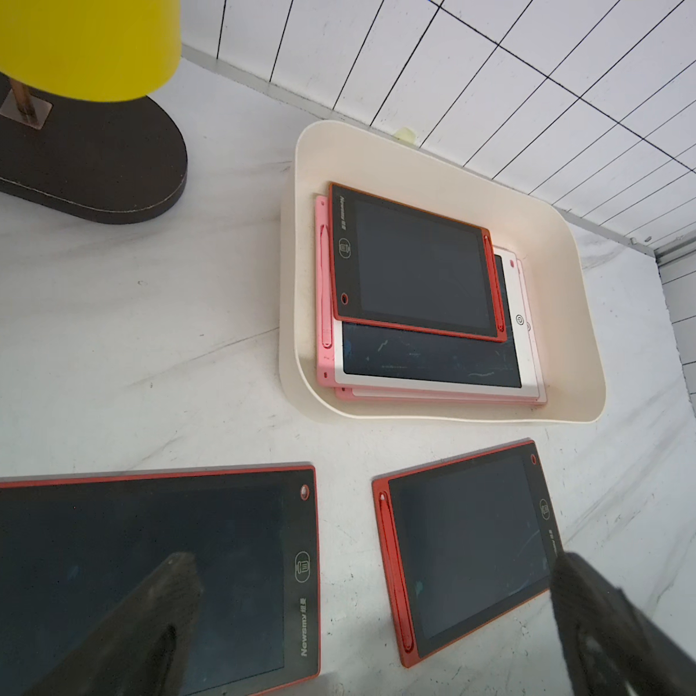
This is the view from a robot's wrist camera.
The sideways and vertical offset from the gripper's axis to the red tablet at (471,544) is 10.6 cm right and 24.6 cm down.
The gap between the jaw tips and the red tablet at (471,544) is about 33.3 cm.
